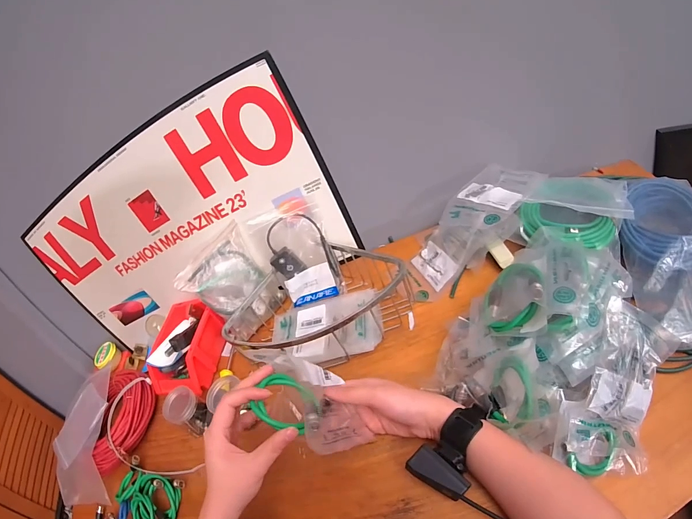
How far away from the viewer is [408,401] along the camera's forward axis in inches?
13.57

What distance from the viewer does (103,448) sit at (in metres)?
0.45

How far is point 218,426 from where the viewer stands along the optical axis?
29.1 centimetres

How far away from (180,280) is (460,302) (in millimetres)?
436

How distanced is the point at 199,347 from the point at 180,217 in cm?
21.9

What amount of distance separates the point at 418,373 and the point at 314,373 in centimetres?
15.1

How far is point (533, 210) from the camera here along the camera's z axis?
1.642 feet

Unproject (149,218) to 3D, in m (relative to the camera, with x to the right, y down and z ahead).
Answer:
(-0.331, -0.079, 0.538)

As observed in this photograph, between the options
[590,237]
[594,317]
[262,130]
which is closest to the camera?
[594,317]

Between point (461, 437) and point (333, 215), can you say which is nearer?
point (461, 437)

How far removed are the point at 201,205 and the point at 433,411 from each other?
461mm

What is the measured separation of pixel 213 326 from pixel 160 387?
0.504ft

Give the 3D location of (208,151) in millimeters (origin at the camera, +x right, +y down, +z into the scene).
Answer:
(-206, -169, 500)

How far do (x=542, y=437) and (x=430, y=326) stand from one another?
0.801 ft

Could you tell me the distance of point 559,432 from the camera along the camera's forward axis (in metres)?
0.28

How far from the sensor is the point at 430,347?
1.528ft

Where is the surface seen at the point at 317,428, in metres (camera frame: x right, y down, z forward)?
(-0.027, 0.158, 0.308)

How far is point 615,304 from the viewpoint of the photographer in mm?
290

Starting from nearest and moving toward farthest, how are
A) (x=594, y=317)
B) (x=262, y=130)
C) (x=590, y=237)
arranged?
1. (x=594, y=317)
2. (x=590, y=237)
3. (x=262, y=130)

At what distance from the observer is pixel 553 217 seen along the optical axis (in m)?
0.50

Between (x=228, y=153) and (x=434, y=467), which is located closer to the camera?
(x=434, y=467)

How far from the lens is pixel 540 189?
477mm
